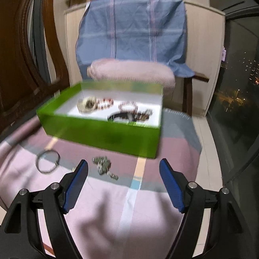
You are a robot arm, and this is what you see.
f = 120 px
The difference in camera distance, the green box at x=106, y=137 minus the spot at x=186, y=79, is -56.4 centimetres.
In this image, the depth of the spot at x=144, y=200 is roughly 15.9 centimetres.
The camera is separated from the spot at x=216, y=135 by 85.7 centimetres.
